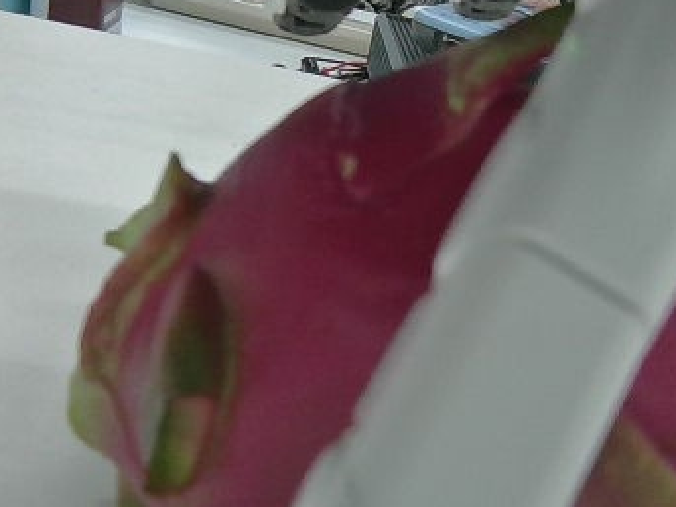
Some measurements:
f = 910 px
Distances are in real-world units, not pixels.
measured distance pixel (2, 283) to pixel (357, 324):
166 mm
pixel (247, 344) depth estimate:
118 mm
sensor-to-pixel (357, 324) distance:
112 mm
